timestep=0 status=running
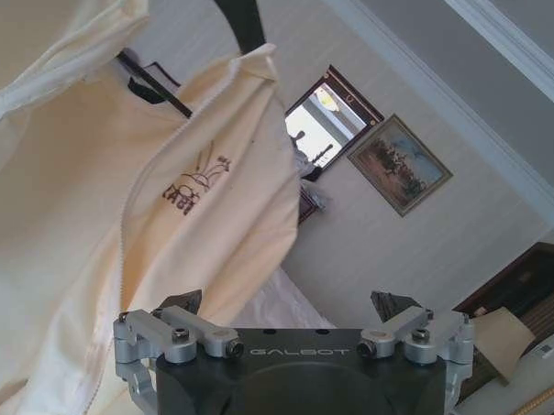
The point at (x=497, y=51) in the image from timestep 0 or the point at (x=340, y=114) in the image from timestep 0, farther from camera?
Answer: the point at (x=340, y=114) in the image from timestep 0
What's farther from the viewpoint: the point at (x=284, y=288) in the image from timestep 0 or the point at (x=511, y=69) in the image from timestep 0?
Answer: the point at (x=511, y=69) in the image from timestep 0
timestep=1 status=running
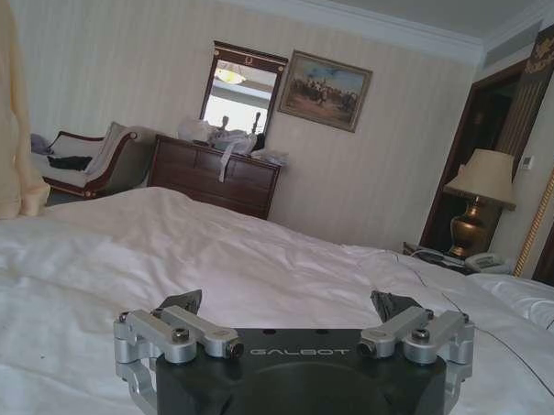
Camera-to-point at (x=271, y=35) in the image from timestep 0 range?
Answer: 12.0 feet
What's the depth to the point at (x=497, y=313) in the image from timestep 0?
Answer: 7.2 feet
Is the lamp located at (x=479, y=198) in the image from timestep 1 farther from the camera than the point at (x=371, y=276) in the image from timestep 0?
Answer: nope
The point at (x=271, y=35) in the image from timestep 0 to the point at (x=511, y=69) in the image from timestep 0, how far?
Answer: 7.2 feet
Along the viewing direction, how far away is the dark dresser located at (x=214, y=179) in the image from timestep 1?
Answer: 10.7 feet
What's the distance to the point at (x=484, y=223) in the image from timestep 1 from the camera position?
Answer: 7.8 feet
